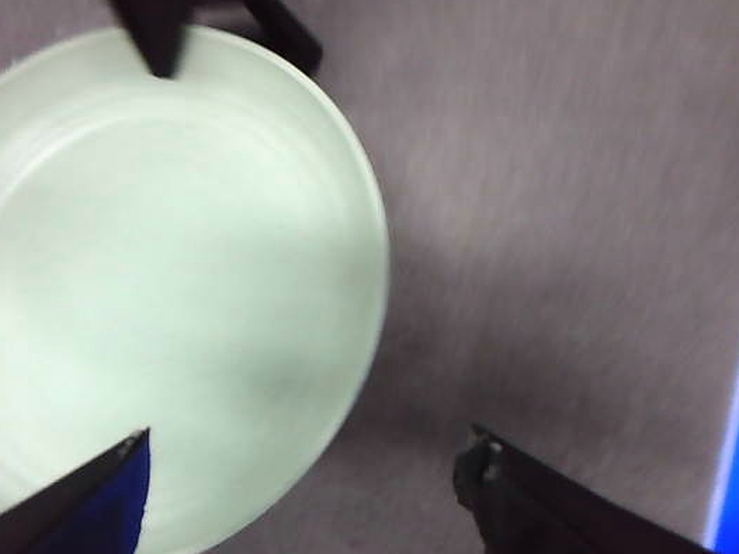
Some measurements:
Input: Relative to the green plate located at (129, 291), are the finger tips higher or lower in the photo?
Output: Lower.
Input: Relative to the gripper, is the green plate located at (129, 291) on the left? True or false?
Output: True.
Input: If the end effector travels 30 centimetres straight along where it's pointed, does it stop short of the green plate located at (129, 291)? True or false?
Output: False.
